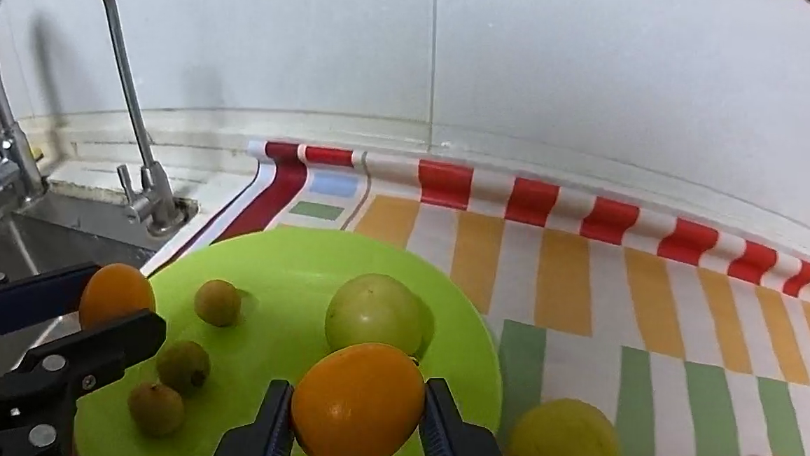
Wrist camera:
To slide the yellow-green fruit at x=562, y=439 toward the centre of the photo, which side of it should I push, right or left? right
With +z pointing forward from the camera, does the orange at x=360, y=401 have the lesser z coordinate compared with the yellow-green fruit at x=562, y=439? yes
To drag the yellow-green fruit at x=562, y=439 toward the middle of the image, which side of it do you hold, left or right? left
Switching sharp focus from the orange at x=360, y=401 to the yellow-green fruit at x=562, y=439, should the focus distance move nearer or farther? farther
